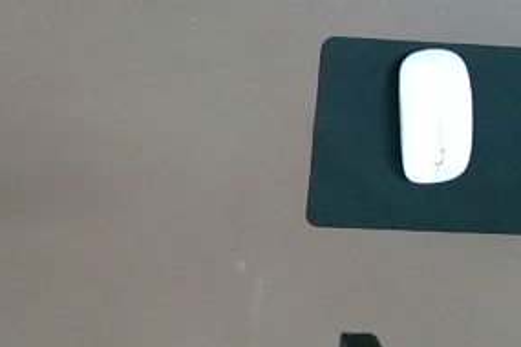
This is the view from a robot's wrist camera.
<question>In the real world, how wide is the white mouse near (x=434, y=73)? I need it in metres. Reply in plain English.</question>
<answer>The breadth of the white mouse near (x=434, y=73) is about 0.058 m.</answer>
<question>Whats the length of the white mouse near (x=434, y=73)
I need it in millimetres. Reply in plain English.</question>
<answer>Lengthwise, the white mouse near (x=434, y=73) comes in at around 107 mm.</answer>
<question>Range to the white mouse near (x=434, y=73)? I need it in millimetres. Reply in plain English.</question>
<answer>The camera is separated from the white mouse near (x=434, y=73) by 565 mm.</answer>
